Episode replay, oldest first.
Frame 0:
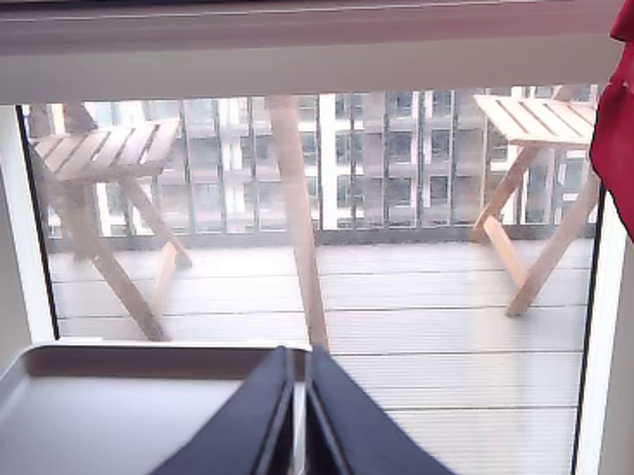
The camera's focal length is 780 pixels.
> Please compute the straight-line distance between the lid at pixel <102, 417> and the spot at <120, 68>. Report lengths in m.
The direct distance between the lid at pixel <102, 417> and the spot at <120, 68> works out to 0.298 m.
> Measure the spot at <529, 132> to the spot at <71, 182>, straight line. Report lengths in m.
Measured point to point, the spot at <529, 132> and the spot at <71, 182> are 0.442 m apart.
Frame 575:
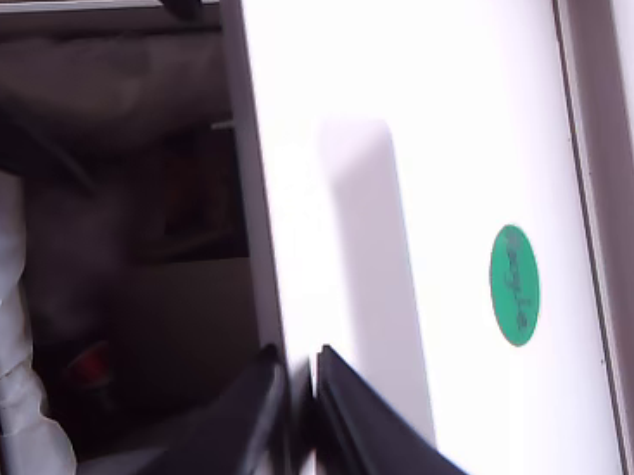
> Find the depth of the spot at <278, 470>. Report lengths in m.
The spot at <278, 470> appears at a camera distance of 0.117 m.
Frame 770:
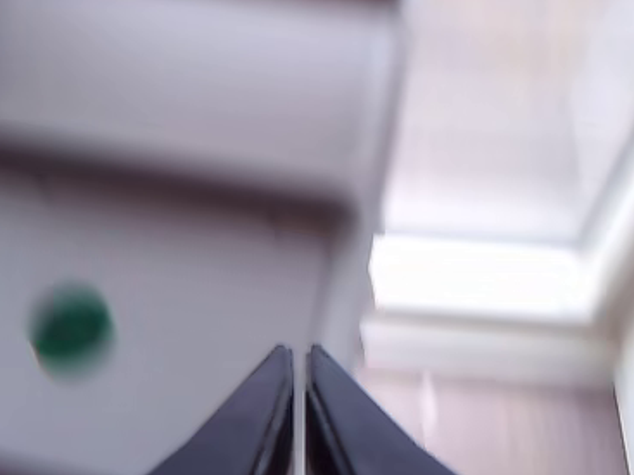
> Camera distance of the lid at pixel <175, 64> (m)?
The estimated depth of the lid at pixel <175, 64> from the camera is 0.404 m.
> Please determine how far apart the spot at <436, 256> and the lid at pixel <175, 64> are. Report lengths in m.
The estimated distance from the lid at pixel <175, 64> to the spot at <436, 256> is 0.699 m.
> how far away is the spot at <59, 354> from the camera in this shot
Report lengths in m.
The distance between the lens and the spot at <59, 354> is 0.329 m.
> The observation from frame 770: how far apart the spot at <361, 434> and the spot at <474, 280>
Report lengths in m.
The spot at <361, 434> and the spot at <474, 280> sit about 0.958 m from each other.
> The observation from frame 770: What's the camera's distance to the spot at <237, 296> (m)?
The spot at <237, 296> lies at roughly 0.344 m from the camera.
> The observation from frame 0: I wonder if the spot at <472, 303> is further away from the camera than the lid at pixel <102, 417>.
Yes
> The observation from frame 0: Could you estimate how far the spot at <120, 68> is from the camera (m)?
The camera's distance to the spot at <120, 68> comes out to 0.677 m.
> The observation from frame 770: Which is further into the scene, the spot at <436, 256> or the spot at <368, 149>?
Between the spot at <436, 256> and the spot at <368, 149>, the more distant from the lens is the spot at <436, 256>.
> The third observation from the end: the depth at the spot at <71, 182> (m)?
The camera is separated from the spot at <71, 182> by 0.766 m.
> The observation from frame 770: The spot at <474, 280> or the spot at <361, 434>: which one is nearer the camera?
Of the spot at <474, 280> and the spot at <361, 434>, the lower depth value goes to the spot at <361, 434>.
